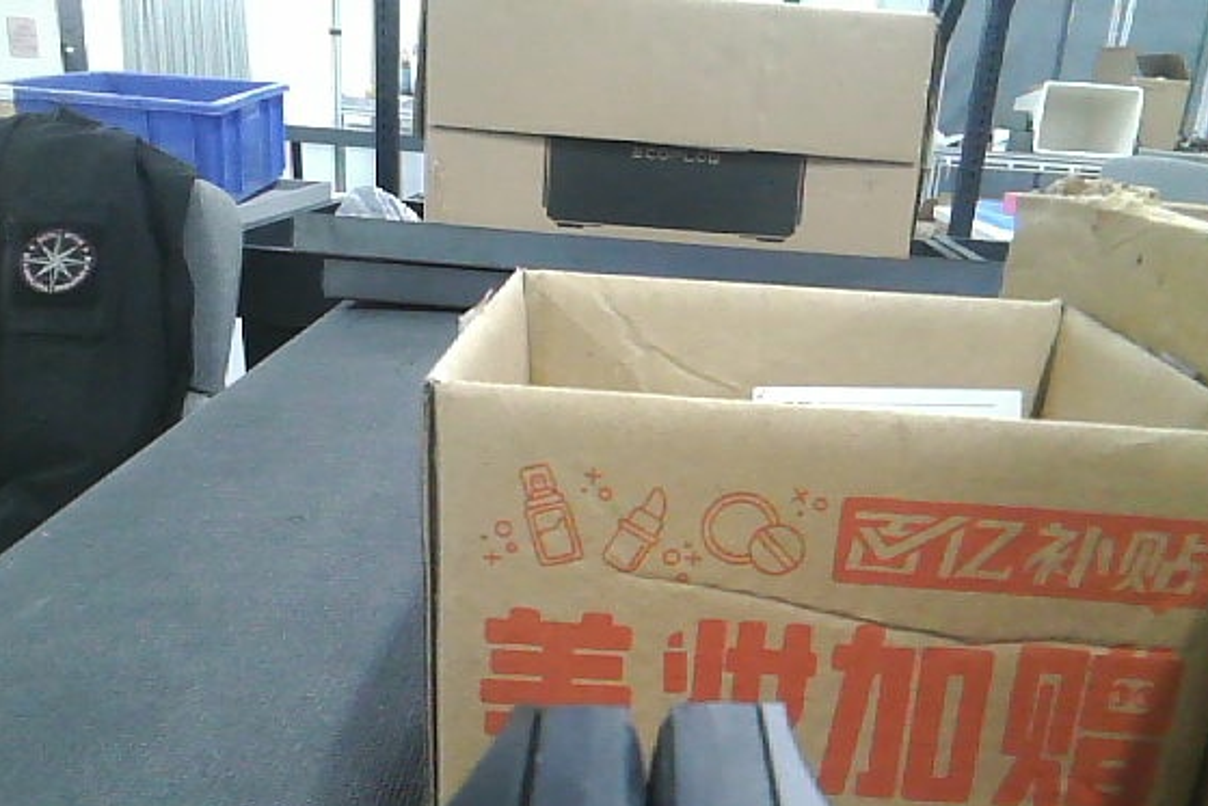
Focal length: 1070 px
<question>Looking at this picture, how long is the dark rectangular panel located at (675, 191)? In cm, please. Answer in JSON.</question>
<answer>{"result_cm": 23.0}</answer>
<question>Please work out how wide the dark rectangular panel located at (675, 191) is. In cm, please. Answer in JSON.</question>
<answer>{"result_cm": 7.1}</answer>
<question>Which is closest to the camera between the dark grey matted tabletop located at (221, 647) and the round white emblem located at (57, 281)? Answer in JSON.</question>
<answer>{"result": "dark grey matted tabletop"}</answer>
